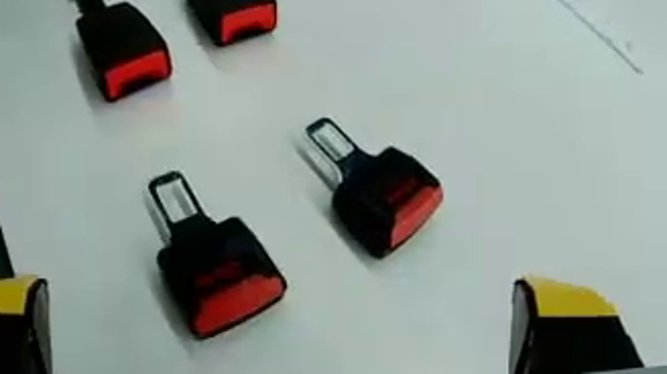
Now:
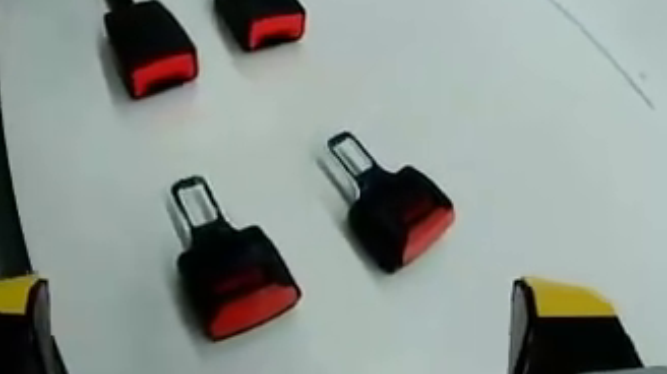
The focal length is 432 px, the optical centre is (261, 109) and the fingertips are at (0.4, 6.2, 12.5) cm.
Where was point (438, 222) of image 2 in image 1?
[425, 202]
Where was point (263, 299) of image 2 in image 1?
[248, 292]
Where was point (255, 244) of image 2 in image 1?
[236, 236]
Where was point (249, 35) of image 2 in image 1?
[221, 30]
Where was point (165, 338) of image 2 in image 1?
[150, 337]
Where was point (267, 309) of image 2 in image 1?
[253, 303]
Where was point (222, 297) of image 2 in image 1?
[206, 292]
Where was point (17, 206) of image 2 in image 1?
out of view
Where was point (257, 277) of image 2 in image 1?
[240, 270]
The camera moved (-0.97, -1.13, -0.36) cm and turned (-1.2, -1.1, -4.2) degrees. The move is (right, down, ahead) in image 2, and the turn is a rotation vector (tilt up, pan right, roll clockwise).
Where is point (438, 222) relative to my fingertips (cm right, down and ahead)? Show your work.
Same point in image 1: (425, 202)
Lens distortion: too large to triangulate
Depth ≈ 23.0 cm
Right of the camera ≈ 10.3 cm
Down from the camera ≈ 6.6 cm
Offset = (right, down, depth) − fingertips = (10.3, 6.6, 23.0) − (0.4, 6.2, 12.5) = (9.9, 0.4, 10.5) cm
Between the fingers? no
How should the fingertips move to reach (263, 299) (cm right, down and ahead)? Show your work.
Same point in image 1: (248, 292)
Lens distortion: too large to triangulate
Depth ≈ 19.4 cm
Right of the camera ≈ 0.1 cm
Down from the camera ≈ 9.2 cm
Offset = (right, down, depth) − fingertips = (0.1, 9.2, 19.4) − (0.4, 6.2, 12.5) = (-0.3, 3.0, 6.9) cm
Between the fingers? no
